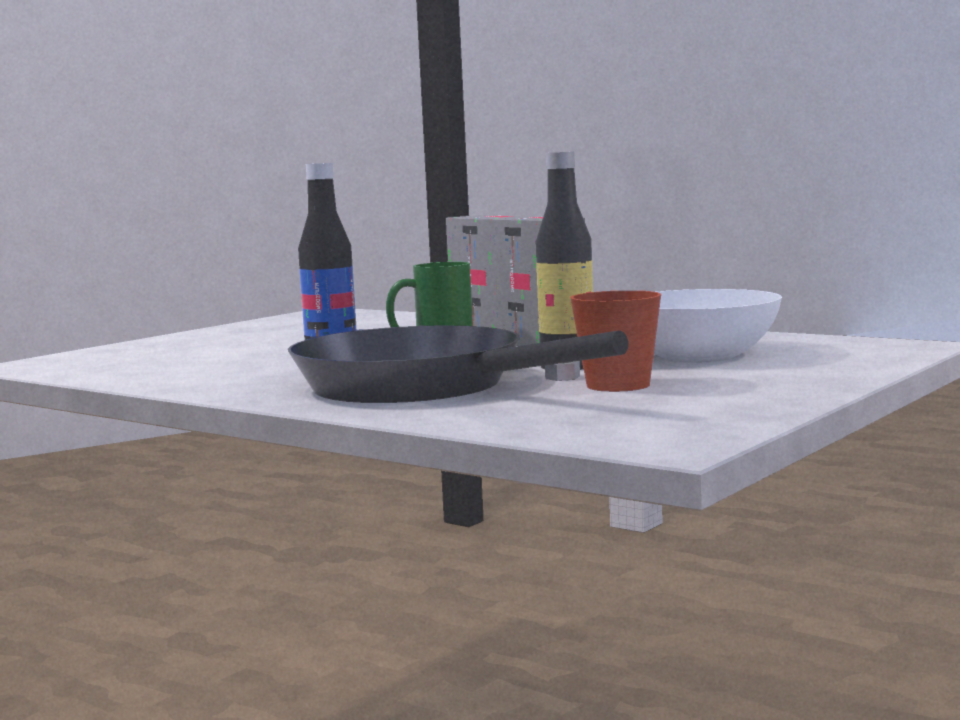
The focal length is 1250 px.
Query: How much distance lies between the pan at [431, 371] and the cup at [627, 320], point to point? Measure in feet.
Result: 0.6
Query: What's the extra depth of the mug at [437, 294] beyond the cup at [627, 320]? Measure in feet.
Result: 0.9
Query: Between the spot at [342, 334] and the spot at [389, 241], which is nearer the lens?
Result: spot at [342, 334]
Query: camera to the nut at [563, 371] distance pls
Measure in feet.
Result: 4.2
